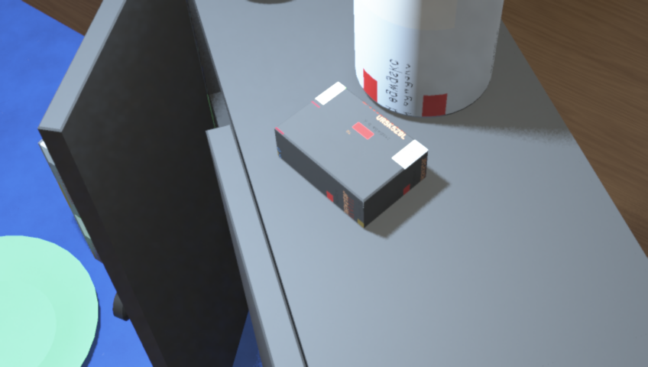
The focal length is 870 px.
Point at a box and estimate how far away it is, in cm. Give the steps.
Pixel: (351, 154)
Endpoints: (301, 109), (402, 195)
Span in pixels = sqrt((402 - 301)**2 + (195 - 109)**2) = 133 px
Physical span ~ 6.6 cm
Depth = focal length * physical span / span in pixels = 870 * 6.6 / 133 = 43.2 cm
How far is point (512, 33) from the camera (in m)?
2.289
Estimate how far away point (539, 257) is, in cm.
40.6
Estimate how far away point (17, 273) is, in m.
1.011
